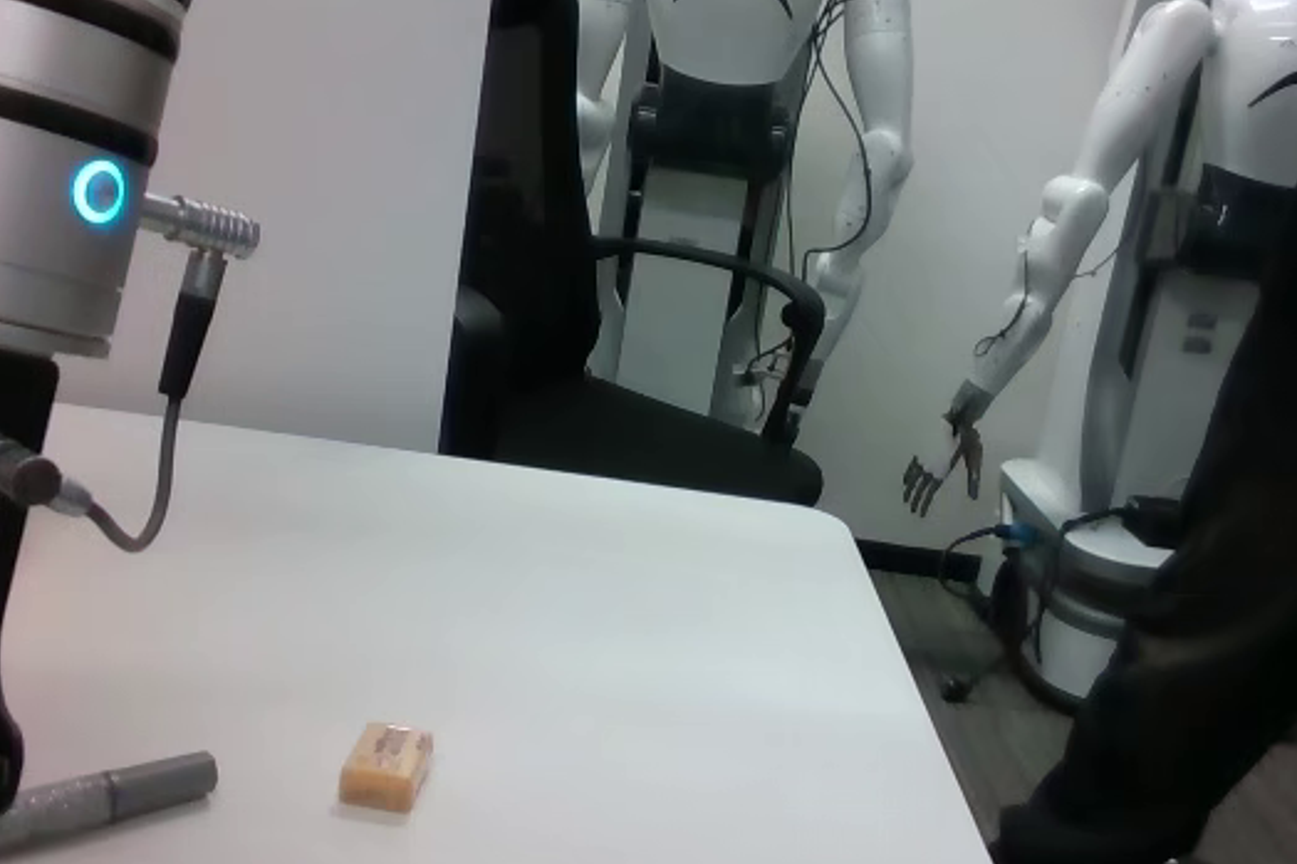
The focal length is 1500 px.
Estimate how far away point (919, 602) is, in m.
2.938
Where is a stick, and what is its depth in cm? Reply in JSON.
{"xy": [100, 795], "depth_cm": 42.5}
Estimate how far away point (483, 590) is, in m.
0.639
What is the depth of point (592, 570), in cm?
67.9
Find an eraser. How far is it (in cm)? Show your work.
Position in the image: (384, 766)
Edges: (348, 760), (426, 775)
Apparent span = √((426 − 348)² + (775 − 760)²) = 79 px
True span ≈ 2.4 cm
Depth = focal length × true span / apparent span = 1500 × 2.4 / 79 = 45.6 cm
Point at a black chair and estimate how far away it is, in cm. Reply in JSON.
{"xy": [573, 295], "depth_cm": 207.0}
